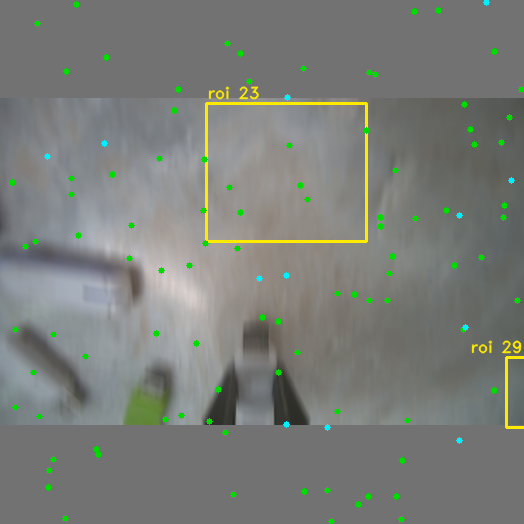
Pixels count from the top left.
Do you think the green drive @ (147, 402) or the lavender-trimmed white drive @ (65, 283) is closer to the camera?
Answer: the lavender-trimmed white drive
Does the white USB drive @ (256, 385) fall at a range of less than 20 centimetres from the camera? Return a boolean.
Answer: true
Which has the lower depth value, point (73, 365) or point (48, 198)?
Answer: point (48, 198)
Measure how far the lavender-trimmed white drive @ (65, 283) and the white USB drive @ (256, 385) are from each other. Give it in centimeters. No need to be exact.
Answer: around 9 centimetres
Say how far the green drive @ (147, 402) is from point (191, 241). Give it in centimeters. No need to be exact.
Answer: around 8 centimetres
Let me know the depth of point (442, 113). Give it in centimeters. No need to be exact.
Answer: around 6 centimetres
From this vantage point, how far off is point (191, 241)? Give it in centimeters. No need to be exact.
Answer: around 8 centimetres
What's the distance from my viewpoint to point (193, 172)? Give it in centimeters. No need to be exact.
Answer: around 7 centimetres
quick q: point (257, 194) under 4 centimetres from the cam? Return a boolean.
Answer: false
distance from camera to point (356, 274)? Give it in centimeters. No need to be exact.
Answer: around 8 centimetres
